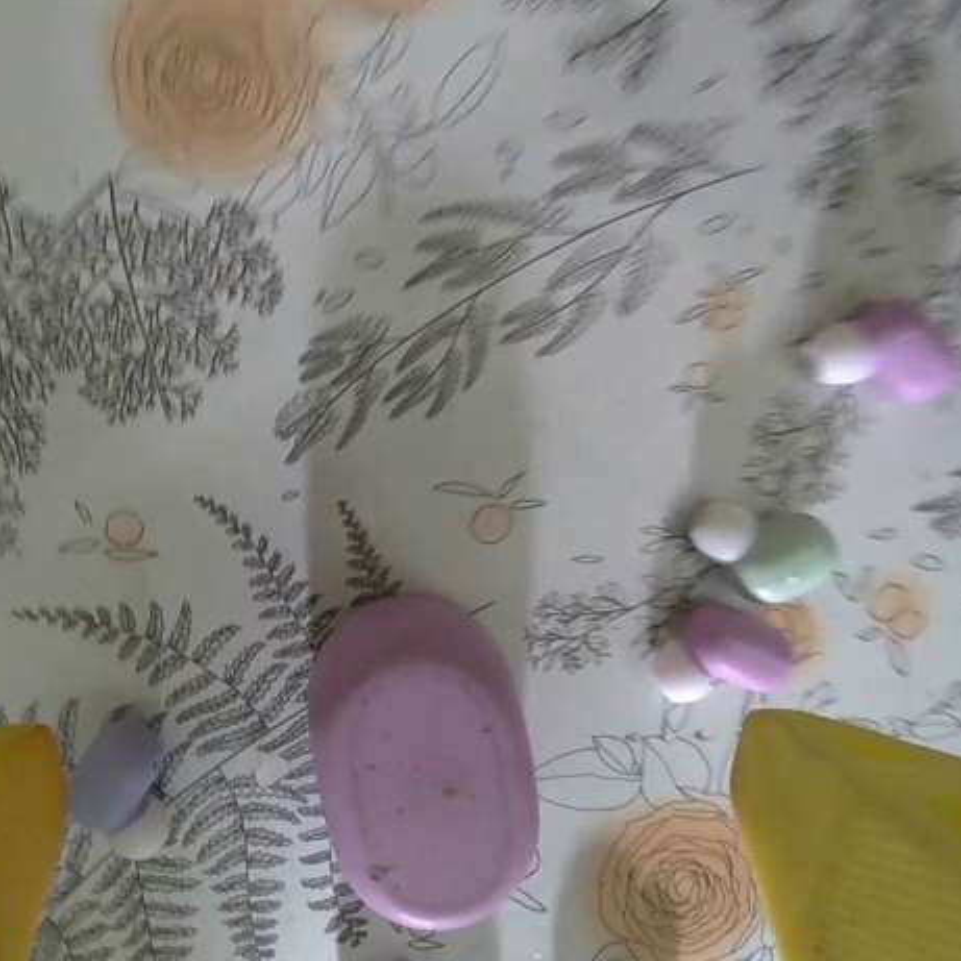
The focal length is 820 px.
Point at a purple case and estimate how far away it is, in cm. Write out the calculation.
Location: (424, 784)
Edge pixels: (317, 783), (527, 741)
Apparent span = sqrt((527 - 317)^2 + (783 - 741)^2) = 214 px
Physical span: about 3.8 cm
Depth = focal length * physical span / apparent span = 820 * 3.8 / 214 = 14.6 cm
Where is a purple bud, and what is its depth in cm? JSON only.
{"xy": [730, 645], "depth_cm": 15.7}
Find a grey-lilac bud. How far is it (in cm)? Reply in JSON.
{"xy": [119, 770], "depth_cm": 15.4}
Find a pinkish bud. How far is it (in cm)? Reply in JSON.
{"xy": [901, 353], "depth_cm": 15.4}
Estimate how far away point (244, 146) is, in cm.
15.7
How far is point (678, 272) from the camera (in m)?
0.164
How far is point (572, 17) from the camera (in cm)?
15.8
